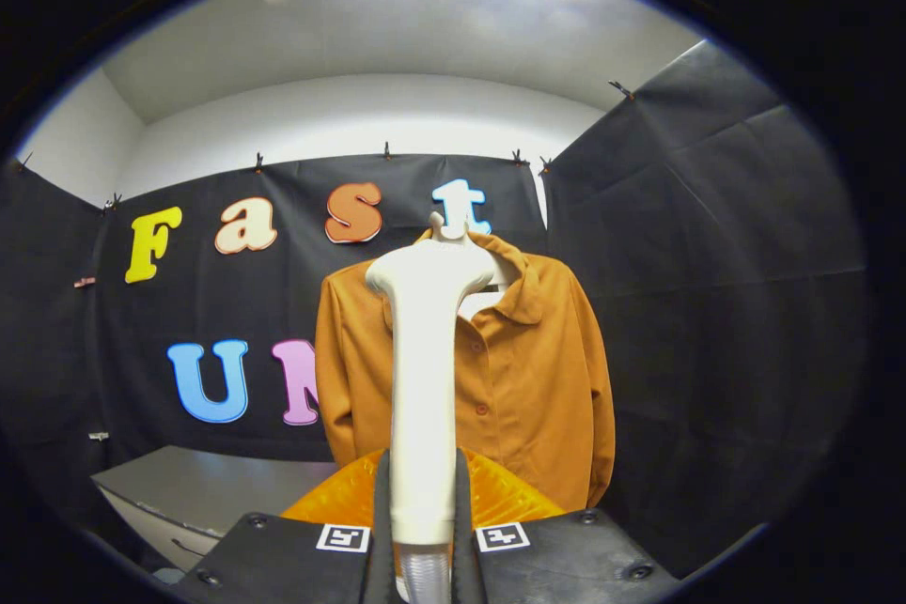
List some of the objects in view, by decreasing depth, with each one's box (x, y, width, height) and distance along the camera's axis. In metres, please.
orange letter S: [325, 183, 58, 60], 1.006 m
black fabric curtain: [86, 154, 461, 310], 0.897 m
blue letter U: [167, 339, 82, 85], 0.787 m
brown button-up shirt: [315, 233, 300, 277], 0.411 m

